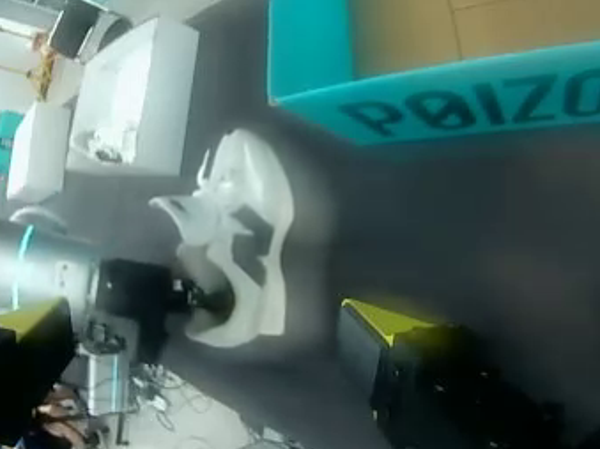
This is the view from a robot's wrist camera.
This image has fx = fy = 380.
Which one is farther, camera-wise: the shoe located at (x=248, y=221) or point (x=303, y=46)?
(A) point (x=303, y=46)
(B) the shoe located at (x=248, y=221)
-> B
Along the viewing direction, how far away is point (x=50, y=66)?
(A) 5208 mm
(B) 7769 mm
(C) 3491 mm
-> C
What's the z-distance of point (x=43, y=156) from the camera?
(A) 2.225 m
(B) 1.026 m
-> B
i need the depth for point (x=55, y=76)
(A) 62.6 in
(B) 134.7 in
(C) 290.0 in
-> B
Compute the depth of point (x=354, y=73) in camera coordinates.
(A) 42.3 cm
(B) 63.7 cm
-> A
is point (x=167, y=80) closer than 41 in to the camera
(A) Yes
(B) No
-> A
